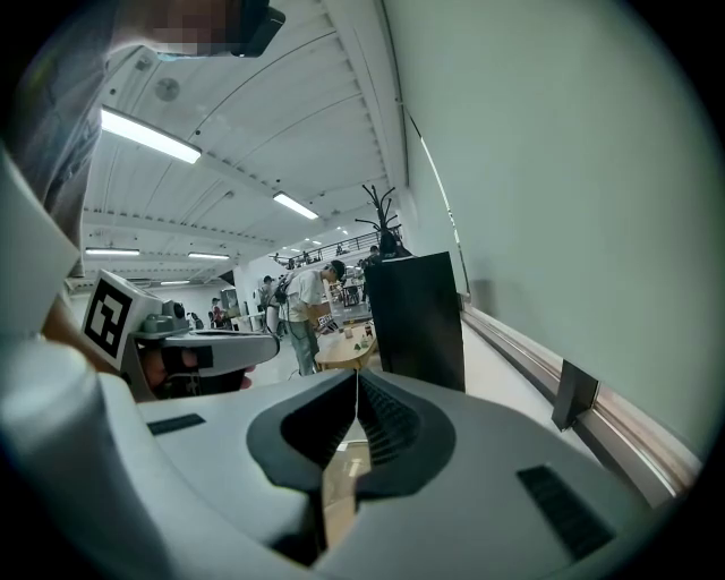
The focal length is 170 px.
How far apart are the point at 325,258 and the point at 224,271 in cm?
277.6

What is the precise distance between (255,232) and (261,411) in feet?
14.04

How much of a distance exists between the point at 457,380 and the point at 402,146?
7.588 ft

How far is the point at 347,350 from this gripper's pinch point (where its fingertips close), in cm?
137.3

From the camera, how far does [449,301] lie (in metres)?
0.70

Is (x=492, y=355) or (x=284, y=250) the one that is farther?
(x=284, y=250)

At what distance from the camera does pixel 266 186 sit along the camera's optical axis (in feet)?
6.87

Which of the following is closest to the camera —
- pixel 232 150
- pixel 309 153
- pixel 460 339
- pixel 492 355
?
pixel 460 339

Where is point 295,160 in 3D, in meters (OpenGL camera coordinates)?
(-0.869, 1.635, -1.792)

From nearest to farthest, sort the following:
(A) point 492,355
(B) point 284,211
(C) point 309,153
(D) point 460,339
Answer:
1. (D) point 460,339
2. (A) point 492,355
3. (C) point 309,153
4. (B) point 284,211

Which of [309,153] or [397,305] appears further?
[309,153]

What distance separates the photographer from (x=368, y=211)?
3464mm

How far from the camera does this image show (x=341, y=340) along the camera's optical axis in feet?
5.44

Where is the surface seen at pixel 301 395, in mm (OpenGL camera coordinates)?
(-28, -49, -69)

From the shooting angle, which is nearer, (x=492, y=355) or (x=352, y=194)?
(x=492, y=355)

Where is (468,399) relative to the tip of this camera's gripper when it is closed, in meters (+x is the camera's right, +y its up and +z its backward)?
(0.053, 0.004, 0.045)

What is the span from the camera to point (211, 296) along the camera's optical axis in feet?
12.18

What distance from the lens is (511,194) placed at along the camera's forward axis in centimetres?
40.1

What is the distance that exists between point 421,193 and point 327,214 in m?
2.43

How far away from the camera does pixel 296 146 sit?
1578 millimetres

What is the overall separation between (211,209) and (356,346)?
3.02 metres

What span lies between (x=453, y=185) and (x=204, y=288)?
5.50m

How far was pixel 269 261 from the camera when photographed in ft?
13.32

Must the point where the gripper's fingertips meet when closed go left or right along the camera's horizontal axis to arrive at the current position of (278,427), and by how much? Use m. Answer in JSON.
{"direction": "left", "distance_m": 0.022}

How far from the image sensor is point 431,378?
73.7cm

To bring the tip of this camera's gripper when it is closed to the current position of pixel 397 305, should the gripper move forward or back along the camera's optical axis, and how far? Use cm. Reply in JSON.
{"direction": "forward", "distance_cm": 63.2}

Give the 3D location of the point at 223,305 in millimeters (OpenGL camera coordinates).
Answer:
(-3813, -451, -3906)
